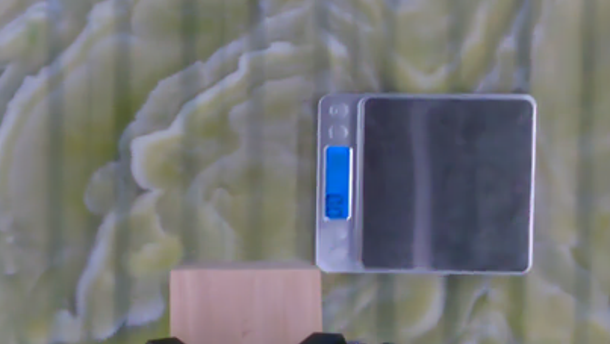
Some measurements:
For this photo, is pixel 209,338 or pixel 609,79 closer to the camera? pixel 209,338
